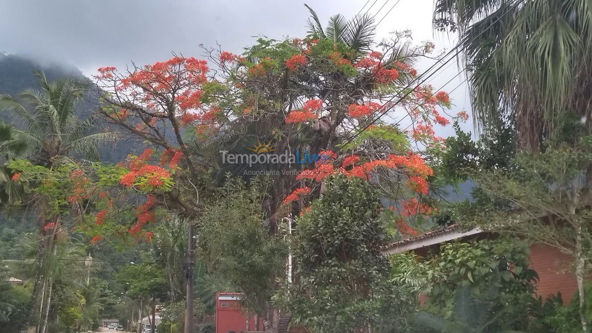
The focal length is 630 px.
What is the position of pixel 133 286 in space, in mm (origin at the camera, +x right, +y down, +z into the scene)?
(-13578, 10057, 52688)

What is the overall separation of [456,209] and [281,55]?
864cm

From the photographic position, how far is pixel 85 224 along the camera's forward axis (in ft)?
66.5

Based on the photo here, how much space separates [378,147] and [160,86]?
667 cm

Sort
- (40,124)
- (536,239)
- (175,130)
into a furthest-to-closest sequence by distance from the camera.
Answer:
(40,124)
(175,130)
(536,239)

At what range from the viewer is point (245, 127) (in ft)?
65.0

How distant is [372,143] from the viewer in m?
18.3

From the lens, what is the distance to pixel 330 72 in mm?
19435

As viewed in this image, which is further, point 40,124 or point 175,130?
point 40,124

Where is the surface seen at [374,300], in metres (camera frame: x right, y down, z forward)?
(1.47, 2.50, 11.88)

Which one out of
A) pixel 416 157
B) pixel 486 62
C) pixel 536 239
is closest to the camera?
pixel 536 239

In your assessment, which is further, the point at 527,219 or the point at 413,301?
the point at 413,301

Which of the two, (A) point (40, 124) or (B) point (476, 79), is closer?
(B) point (476, 79)

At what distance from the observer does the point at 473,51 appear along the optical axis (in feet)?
40.7

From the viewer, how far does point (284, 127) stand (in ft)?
64.8

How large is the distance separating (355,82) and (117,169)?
776 cm

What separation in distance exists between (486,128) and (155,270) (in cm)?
4206

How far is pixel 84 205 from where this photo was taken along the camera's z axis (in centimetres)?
2195

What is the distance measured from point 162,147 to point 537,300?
42.7 feet

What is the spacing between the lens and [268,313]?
56.9 ft

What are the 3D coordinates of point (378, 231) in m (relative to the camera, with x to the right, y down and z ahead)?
(1.65, 1.29, 12.67)

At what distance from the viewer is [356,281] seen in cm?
1245

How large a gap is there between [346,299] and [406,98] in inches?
293
